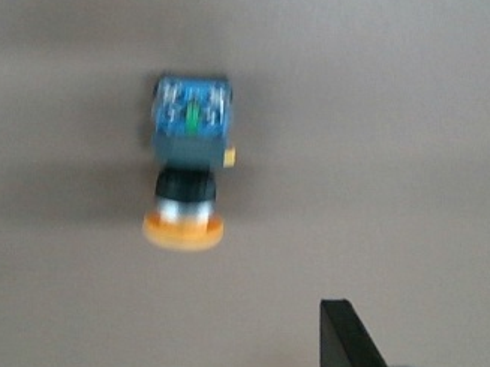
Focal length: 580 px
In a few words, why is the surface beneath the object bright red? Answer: It is not red; it is greyish.
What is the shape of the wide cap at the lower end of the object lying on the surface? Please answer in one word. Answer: Round
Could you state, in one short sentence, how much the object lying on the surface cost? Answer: The photo does not show what the object cost.
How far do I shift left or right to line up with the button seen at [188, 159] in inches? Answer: 0.5 inches right
